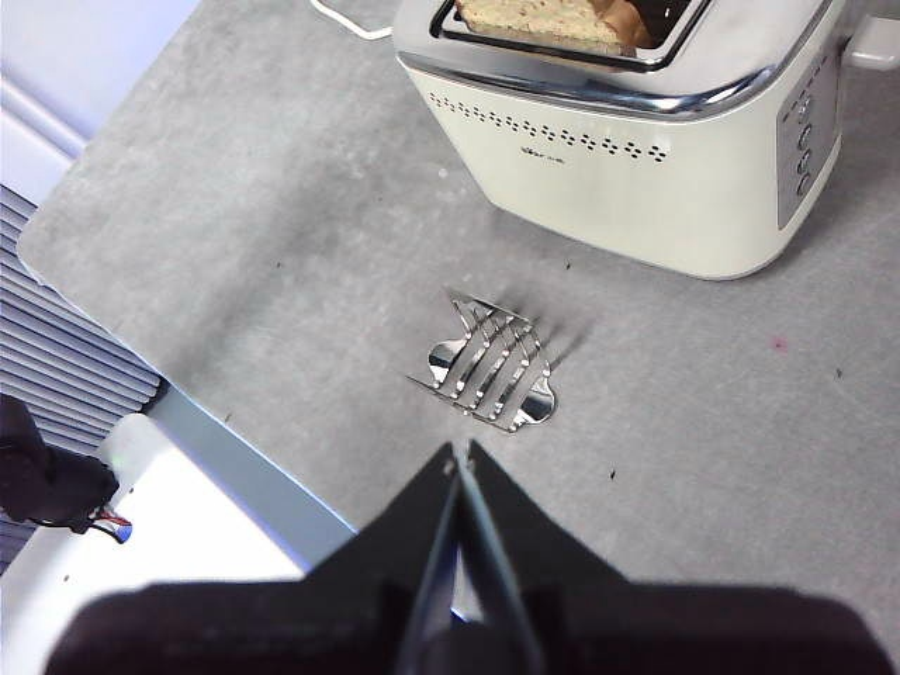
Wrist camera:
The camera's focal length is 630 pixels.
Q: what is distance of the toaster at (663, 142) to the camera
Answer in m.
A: 0.310
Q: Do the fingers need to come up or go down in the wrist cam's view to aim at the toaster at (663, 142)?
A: up
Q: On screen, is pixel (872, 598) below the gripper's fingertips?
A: yes
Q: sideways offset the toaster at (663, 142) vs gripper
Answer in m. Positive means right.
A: +0.098
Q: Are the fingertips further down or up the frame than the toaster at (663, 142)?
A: down
